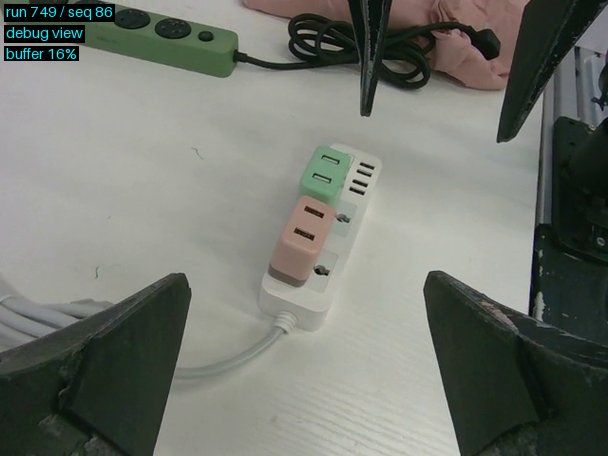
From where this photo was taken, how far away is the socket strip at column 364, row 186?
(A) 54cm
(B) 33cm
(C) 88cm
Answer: B
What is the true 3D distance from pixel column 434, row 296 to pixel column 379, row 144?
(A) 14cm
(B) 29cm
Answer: B
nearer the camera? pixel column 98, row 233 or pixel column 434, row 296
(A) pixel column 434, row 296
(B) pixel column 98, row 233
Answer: A
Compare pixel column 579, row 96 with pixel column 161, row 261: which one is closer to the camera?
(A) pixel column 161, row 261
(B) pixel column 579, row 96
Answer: A
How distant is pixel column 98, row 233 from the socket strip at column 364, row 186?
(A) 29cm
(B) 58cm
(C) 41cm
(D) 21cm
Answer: D
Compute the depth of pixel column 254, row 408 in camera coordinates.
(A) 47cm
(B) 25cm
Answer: B
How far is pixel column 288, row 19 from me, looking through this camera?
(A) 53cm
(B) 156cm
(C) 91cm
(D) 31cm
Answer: A
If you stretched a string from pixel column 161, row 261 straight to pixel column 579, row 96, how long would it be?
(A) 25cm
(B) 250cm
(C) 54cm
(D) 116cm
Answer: C
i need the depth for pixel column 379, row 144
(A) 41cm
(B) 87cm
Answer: A
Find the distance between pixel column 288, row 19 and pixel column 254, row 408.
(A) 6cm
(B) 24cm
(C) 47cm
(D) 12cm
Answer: C
